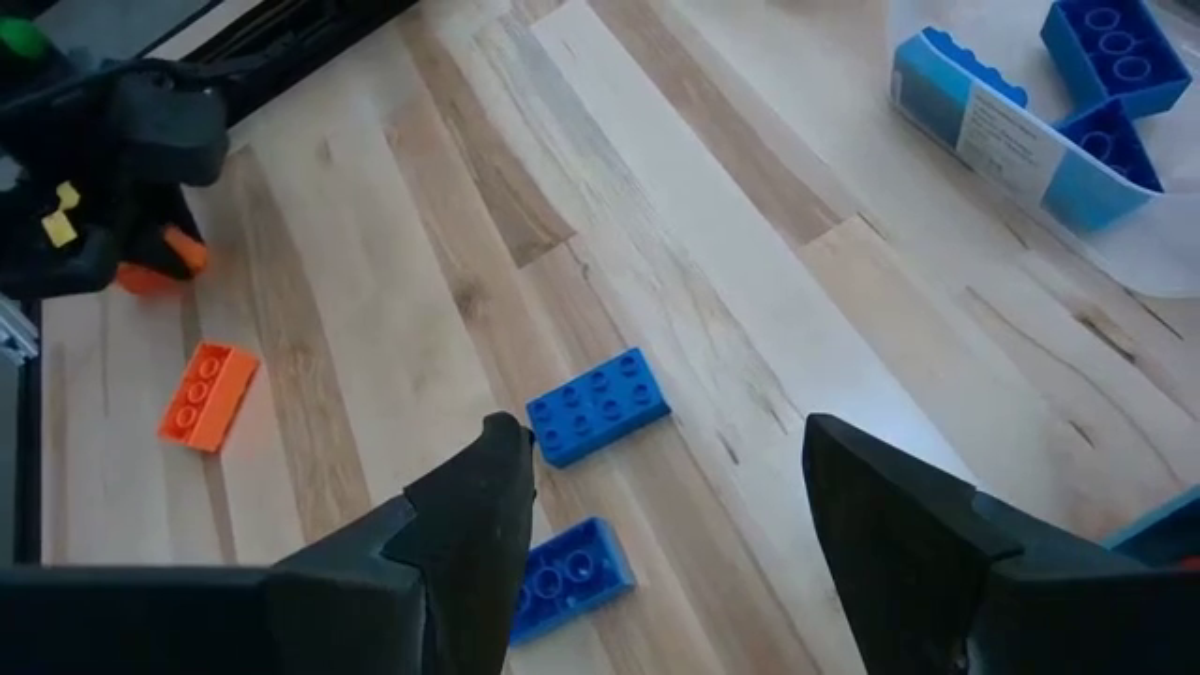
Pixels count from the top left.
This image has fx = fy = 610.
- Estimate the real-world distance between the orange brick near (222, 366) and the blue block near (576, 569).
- 26.7 centimetres.
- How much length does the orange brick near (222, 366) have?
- 6.4 centimetres.
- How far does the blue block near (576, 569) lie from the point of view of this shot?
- 27.0 centimetres.
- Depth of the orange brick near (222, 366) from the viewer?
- 38.0 centimetres.
